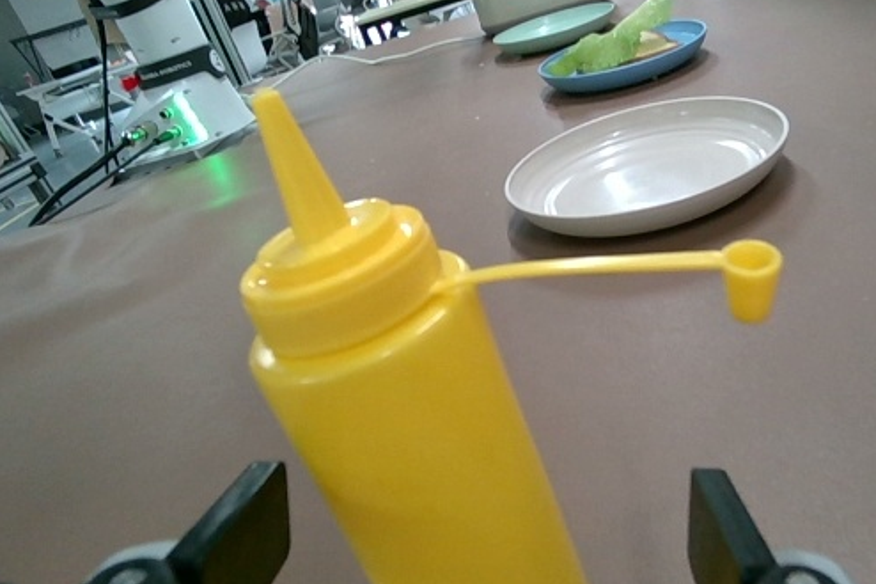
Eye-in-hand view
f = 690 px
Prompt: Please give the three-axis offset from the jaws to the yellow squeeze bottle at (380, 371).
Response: The fingertips need to go 1.8 centimeters to the left, 4.0 centimeters up and 3.9 centimeters back.

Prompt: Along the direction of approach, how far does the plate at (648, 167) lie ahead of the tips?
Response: 35.1 centimeters along the approach axis.

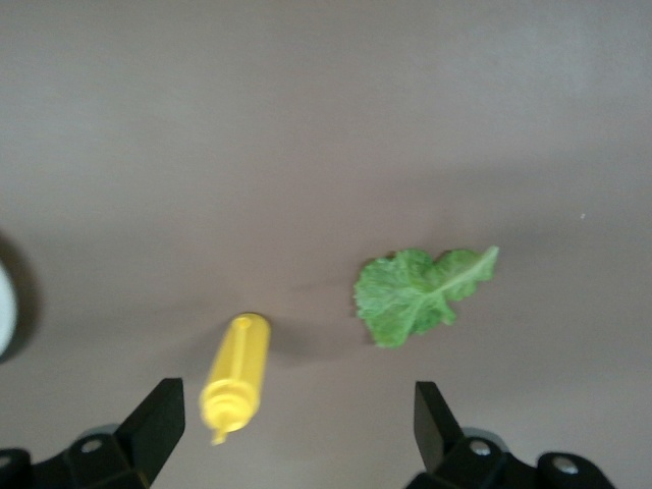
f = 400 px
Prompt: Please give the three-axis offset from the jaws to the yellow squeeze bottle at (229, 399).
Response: The fingertips need to go 7.1 centimeters to the left, 8.9 centimeters down and 16.0 centimeters forward.

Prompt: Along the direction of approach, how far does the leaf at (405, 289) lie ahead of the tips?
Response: 28.9 centimeters along the approach axis.

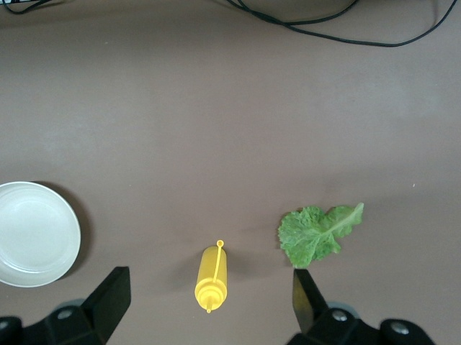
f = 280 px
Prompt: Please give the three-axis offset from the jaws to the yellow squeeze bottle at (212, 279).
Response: The fingertips need to go 1.7 centimeters to the left, 12.8 centimeters down and 23.9 centimeters forward.

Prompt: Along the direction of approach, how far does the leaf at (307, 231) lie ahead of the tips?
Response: 35.9 centimeters along the approach axis.

